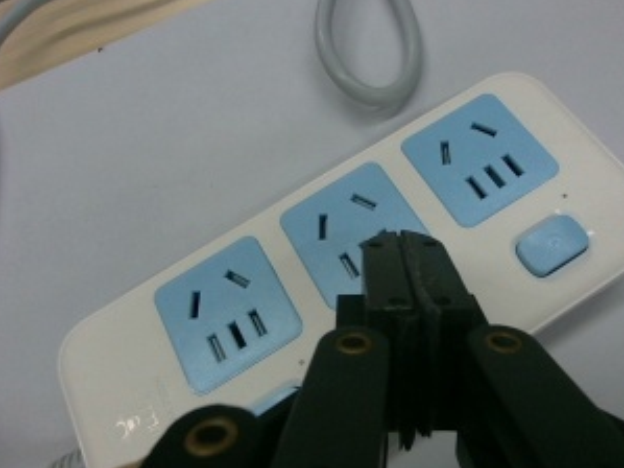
pixel x=591, y=40 distance from viewpoint (cm): 16.8
pixel x=556, y=395 depth value (cm): 5.5
spatial distance pixel x=299, y=343 to pixel x=549, y=40 (cm): 15.4
distance from camera to pixel x=549, y=40 (cm): 17.2
pixel x=334, y=276 camera distance (cm): 12.4
less depth (pixel x=276, y=235 vs pixel x=341, y=28): pixel x=276, y=235
